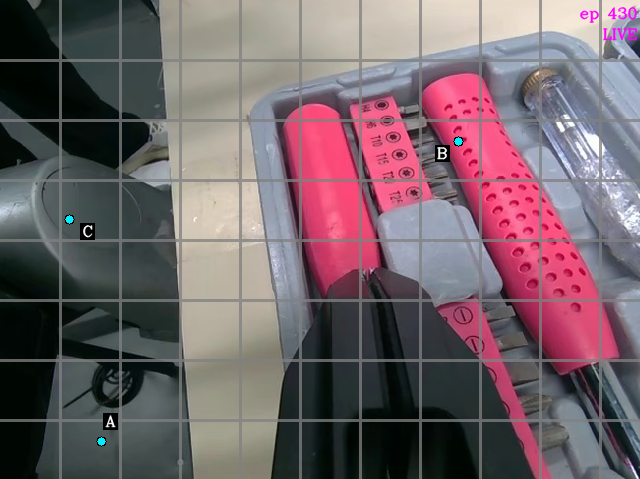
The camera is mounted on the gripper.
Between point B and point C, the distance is 0.211 metres.
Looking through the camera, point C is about 0.232 metres away.
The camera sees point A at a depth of 0.770 metres.
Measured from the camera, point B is 0.134 metres away.
